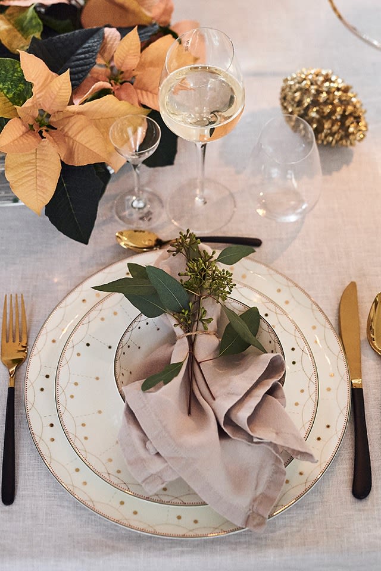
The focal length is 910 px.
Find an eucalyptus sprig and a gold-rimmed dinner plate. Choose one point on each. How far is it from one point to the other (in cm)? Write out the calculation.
Eucalyptus sprig: pixel (190, 301), depth ~ 84.2 cm
Gold-rimmed dinner plate: pixel (106, 483), depth ~ 81.3 cm
Difference across the image ~ 17.8 cm
Depth difference = 84.2 - 81.3 = 2.9 cm
Total distance = sqrt(difference across the image**2 + depth difference**2) = sqrt(17.8**2 + 2.9**2) = 18.0 cm
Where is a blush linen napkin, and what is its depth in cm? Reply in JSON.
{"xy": [211, 426], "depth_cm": 78.3}
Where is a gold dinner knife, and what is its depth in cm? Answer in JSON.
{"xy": [356, 390], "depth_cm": 87.6}
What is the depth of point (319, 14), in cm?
123.5
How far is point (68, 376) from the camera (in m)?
0.870
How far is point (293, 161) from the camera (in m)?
1.013
